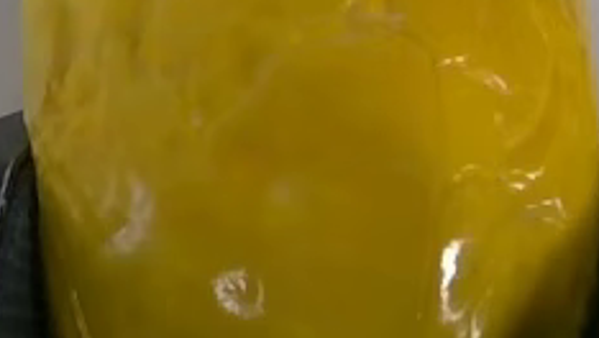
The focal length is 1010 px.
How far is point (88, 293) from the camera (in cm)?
7.2
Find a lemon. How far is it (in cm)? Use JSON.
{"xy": [313, 113], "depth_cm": 6.6}
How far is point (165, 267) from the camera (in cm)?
6.8
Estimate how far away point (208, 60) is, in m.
0.069
